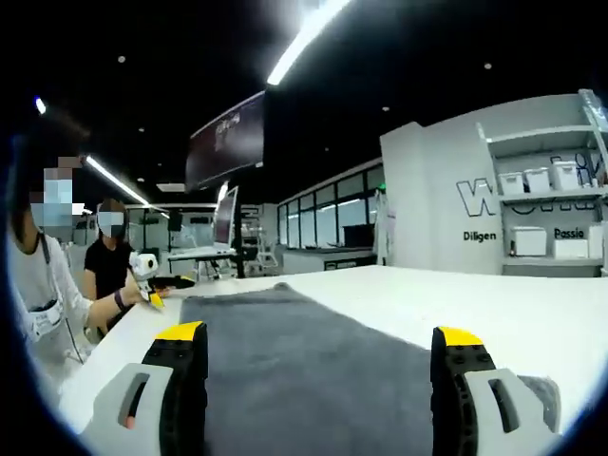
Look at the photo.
Q: Along the camera's optical axis, how much farther is point column 439, row 228 than point column 455, row 339? Measure in metres. No need to be exact.
A: 2.3 m
Q: Please report the distance between the lens and the towel at column 304, row 361. Measure in metres. No need to be exact.
A: 0.2 m
Q: Estimate how far from the lens point column 327, row 194 is. Measure in metres. No need to be exact.
A: 5.2 m
Q: Give me the depth of point column 374, row 161. Measure in metres. No need to be exact.
A: 3.8 m
Q: Could you work out the distance between point column 155, row 285 and the towel at column 304, row 361? Measure in metres. No need to be exact.
A: 0.5 m
Q: How much distance separates the camera from point column 155, row 285? Measure in metres. No need to be exact.
A: 0.4 m
Q: distance from camera to point column 345, row 96? Measure in metres. No need to be exact.
A: 2.0 m
Q: If I'm looking through this camera, how far away is point column 275, row 229? Measure in metres. No need to be exact.
A: 5.5 m
